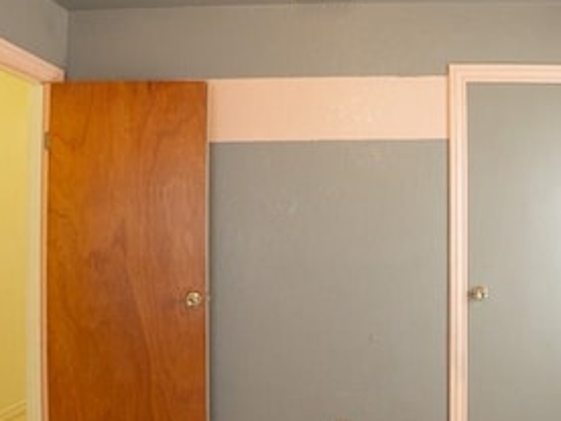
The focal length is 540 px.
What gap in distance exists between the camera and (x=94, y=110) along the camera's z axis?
8.47 feet

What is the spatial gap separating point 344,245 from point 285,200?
0.34m

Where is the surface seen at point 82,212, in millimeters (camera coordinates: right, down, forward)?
(-844, 11, 2571)

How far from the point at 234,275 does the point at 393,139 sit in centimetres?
97

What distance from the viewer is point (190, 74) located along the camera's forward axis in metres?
2.66

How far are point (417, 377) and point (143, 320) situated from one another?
1.26 m

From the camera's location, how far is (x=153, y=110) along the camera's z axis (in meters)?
2.53

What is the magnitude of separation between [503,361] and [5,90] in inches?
139

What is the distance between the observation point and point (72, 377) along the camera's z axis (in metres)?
2.56

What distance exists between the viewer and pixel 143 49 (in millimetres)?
2720

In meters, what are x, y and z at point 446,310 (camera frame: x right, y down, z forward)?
(0.77, 0.46, 2.39)

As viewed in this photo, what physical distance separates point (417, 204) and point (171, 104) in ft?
3.91

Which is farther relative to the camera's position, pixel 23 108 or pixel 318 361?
pixel 23 108

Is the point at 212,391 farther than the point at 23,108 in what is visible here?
No

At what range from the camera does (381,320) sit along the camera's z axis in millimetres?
2454

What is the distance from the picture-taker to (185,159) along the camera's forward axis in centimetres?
250

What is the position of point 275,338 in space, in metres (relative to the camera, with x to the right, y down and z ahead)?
(0.00, 0.60, 2.54)

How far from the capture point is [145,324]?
8.21 ft

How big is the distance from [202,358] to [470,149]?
60.2 inches

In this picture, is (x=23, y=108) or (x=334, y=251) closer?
(x=334, y=251)

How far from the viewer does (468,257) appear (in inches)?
93.5
